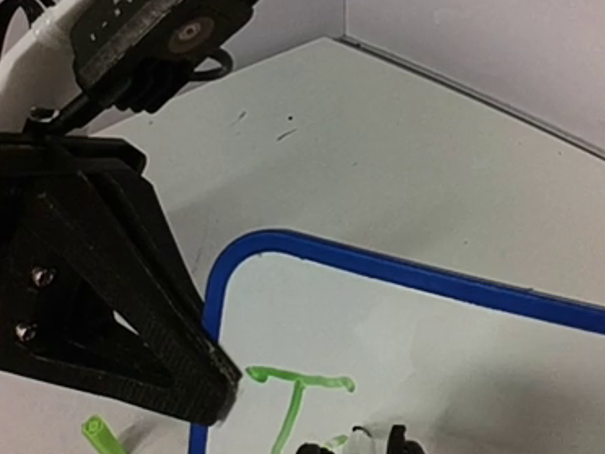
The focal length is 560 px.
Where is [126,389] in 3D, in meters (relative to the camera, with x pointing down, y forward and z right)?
(0.047, 0.153, -0.051)

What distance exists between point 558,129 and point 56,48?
55.3 centimetres

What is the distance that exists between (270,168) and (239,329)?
0.368m

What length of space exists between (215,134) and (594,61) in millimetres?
394

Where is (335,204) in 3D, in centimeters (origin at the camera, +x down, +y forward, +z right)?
(-1.9, 46.2, 2.7)

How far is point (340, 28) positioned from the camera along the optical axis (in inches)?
30.49

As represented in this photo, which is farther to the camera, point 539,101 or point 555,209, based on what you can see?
point 539,101

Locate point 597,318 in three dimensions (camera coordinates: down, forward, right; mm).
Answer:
(21, 110, 64)

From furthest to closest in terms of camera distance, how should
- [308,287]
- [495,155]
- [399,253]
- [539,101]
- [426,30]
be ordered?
1. [426,30]
2. [539,101]
3. [495,155]
4. [399,253]
5. [308,287]

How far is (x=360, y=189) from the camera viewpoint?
18.67 inches

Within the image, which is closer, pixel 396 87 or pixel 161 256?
pixel 161 256

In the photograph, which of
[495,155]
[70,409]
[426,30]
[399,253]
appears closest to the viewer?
[70,409]

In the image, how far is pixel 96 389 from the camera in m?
0.155

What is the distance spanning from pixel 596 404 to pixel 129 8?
0.154 meters

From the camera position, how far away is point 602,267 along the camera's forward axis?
38.3 cm

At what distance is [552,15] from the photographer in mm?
509

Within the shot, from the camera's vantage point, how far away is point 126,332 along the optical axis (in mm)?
170

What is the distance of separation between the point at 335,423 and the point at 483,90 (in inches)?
22.63

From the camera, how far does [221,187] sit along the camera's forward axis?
1.600 ft

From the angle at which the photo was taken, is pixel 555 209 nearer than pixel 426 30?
Yes

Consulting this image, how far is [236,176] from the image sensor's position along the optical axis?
500 millimetres

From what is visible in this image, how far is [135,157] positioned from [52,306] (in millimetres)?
73

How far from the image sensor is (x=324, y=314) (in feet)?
0.440
